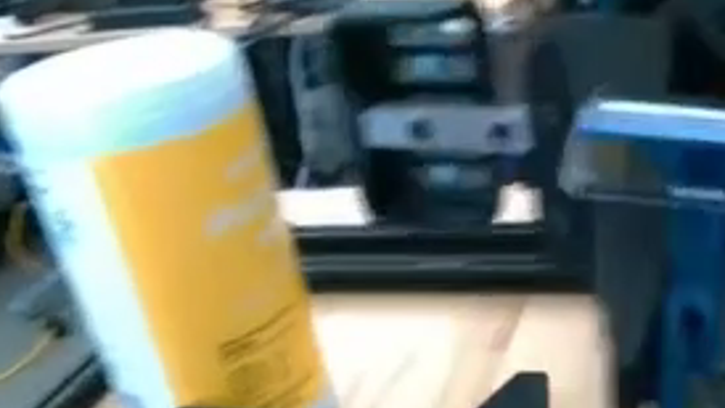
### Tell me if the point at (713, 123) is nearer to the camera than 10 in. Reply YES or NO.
YES.

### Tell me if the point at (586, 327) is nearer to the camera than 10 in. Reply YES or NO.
NO.

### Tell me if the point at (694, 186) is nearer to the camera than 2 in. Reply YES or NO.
NO.

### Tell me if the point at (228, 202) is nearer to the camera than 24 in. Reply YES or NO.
YES.

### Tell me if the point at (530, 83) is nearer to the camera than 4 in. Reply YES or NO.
NO.

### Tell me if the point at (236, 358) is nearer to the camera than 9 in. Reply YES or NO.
NO.

